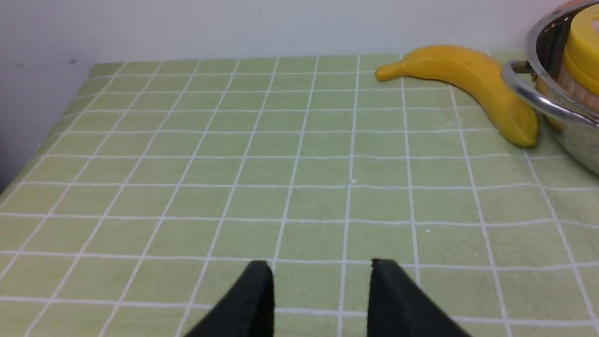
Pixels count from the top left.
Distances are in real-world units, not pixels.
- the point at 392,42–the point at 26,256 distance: 15.3 inches
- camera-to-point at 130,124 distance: 16.9 inches
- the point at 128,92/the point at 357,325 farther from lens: The point at 128,92
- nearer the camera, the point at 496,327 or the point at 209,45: The point at 496,327
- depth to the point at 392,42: 20.2 inches
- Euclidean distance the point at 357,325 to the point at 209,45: 14.3 inches
